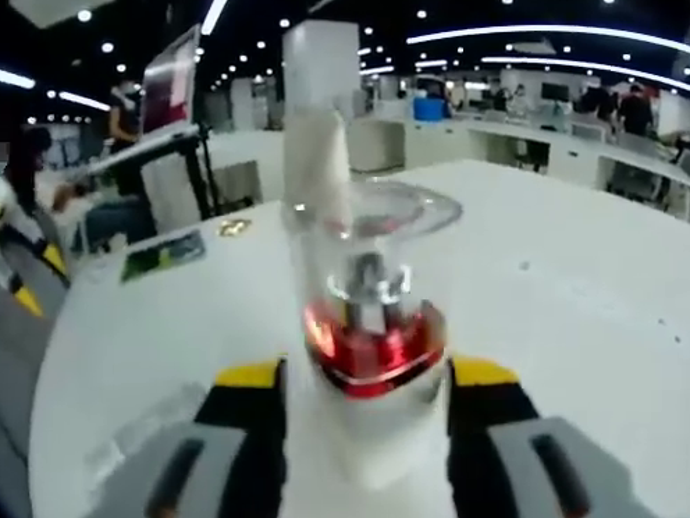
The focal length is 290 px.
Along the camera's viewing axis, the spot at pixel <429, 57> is 4548 mm out.
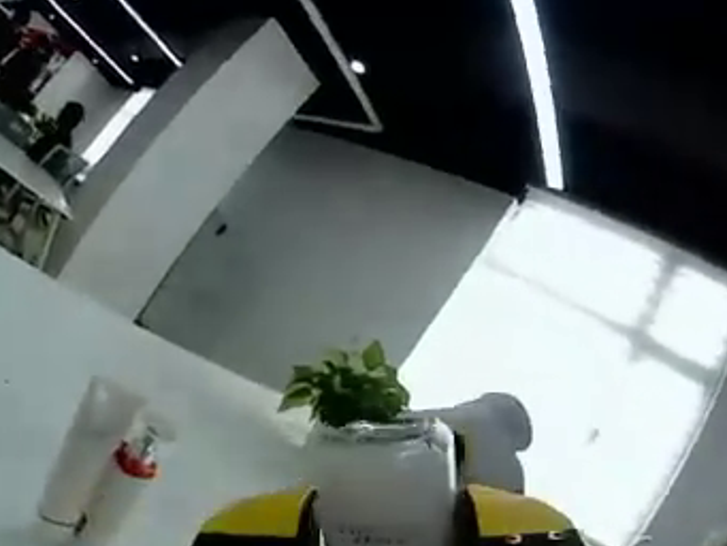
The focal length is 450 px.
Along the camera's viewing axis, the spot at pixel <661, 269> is 2382 mm out.
